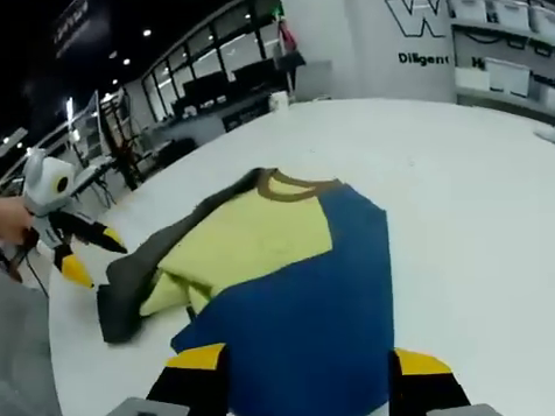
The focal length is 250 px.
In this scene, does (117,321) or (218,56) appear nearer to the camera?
(117,321)

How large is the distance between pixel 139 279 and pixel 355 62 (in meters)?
2.532

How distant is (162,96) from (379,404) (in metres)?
7.191

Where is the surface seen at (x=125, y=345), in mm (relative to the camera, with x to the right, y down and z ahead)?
(-171, 140, 200)

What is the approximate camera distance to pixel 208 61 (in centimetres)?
419.1

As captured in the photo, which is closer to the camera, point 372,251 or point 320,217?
point 372,251

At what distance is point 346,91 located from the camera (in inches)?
89.47

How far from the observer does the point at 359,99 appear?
0.906 m

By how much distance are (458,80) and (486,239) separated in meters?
1.829

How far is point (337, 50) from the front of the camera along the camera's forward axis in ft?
6.794

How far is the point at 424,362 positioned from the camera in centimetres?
6.7

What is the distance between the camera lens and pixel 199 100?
2.665m

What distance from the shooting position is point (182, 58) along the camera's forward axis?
14.954 ft

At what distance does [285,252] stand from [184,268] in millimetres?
102

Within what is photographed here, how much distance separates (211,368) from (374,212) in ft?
0.776

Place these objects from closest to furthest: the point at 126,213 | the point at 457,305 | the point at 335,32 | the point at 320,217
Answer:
the point at 457,305, the point at 320,217, the point at 126,213, the point at 335,32

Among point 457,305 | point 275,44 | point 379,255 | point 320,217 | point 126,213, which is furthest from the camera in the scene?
point 275,44

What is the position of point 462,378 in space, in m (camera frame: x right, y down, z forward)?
(0.119, 0.108, 0.097)

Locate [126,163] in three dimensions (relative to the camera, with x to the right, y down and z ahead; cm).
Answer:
(-62.7, -20.0, 87.8)

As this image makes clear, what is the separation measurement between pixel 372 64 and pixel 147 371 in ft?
9.127

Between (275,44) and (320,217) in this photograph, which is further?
(275,44)

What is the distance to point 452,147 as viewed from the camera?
372mm

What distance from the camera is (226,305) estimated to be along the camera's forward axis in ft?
0.494
